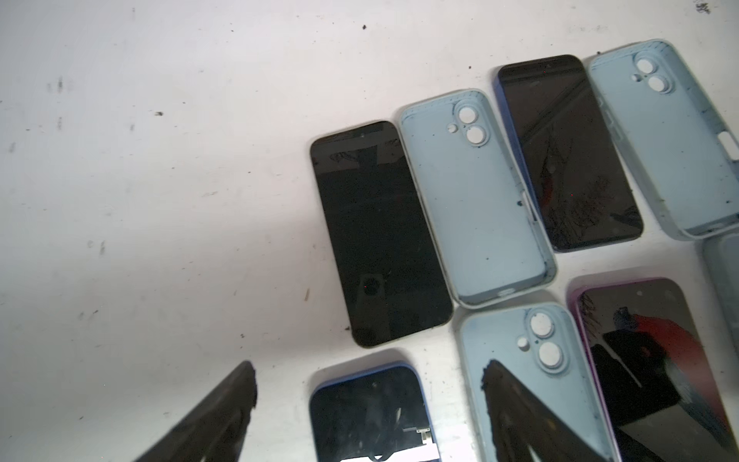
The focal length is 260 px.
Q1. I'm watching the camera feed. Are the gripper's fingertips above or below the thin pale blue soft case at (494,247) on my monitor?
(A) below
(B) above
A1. (A) below

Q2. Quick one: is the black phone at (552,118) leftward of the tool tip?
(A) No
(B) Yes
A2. (A) No

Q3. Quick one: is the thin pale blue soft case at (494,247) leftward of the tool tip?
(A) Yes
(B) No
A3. (B) No

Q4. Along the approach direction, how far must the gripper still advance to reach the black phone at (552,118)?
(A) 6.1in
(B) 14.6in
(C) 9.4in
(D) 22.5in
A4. (A) 6.1in

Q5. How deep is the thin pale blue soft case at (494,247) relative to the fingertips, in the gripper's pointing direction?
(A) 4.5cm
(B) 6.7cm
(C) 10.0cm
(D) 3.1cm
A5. (C) 10.0cm

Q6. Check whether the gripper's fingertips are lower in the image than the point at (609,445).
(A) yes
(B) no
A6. (B) no

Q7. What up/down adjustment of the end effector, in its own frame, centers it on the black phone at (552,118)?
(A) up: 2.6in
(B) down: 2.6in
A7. (A) up: 2.6in

